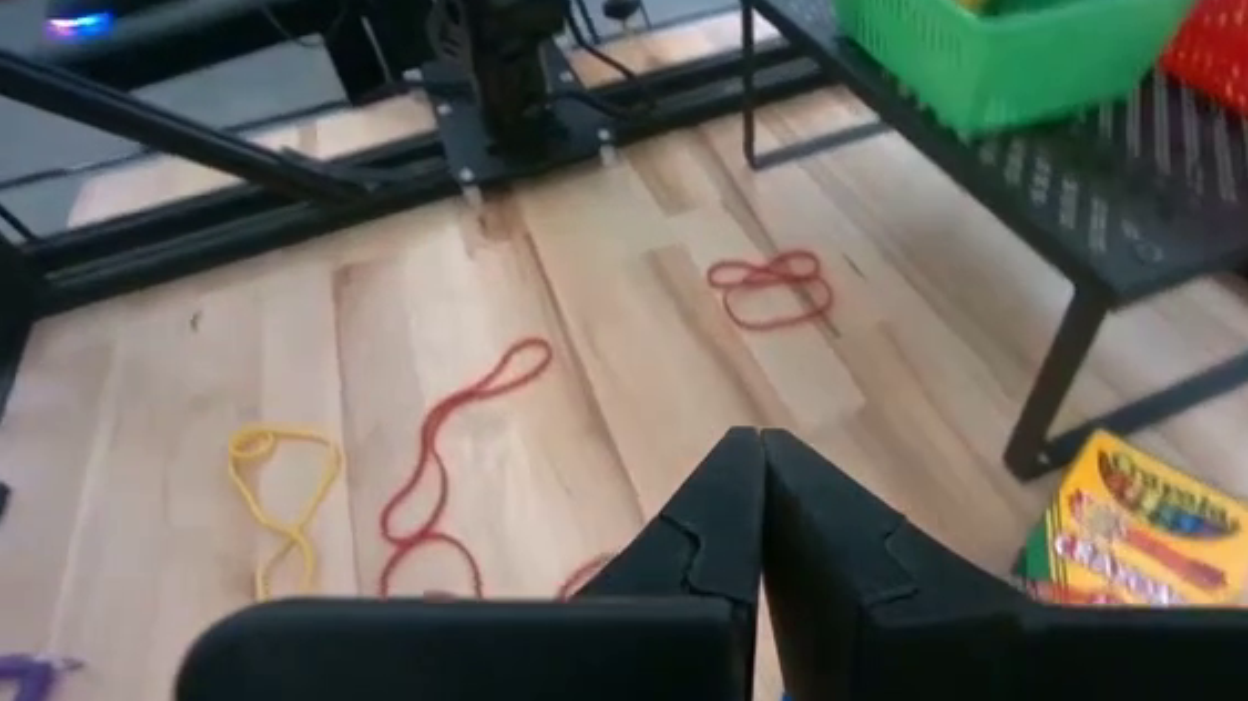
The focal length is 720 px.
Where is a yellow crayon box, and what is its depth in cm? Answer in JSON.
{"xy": [1142, 540], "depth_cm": 29.8}
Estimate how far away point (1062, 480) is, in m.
0.322
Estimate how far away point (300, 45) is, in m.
0.775
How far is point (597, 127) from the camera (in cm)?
55.8
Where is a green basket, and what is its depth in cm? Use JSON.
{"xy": [1009, 65], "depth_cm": 27.8}
